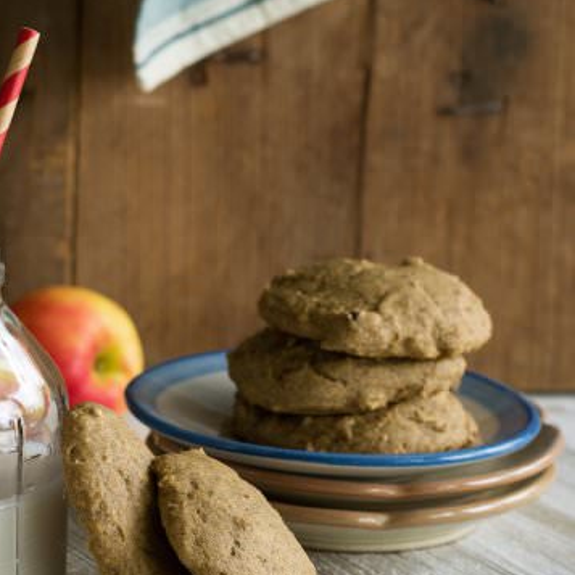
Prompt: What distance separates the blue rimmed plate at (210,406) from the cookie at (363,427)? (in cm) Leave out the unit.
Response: 8.8

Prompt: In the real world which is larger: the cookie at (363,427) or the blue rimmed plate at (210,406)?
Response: blue rimmed plate

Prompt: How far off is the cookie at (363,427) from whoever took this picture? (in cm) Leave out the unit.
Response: 84.6

